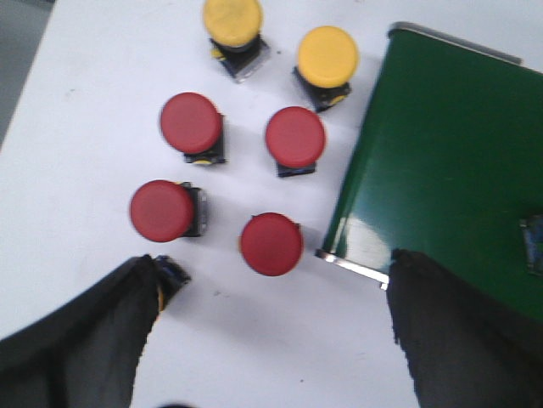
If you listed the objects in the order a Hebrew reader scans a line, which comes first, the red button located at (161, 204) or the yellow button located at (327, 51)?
the yellow button

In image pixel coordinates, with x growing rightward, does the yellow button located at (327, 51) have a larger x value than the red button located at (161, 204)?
yes

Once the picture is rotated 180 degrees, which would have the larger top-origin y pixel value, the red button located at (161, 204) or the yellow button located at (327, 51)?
the yellow button

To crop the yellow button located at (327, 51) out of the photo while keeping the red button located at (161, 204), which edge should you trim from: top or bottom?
top

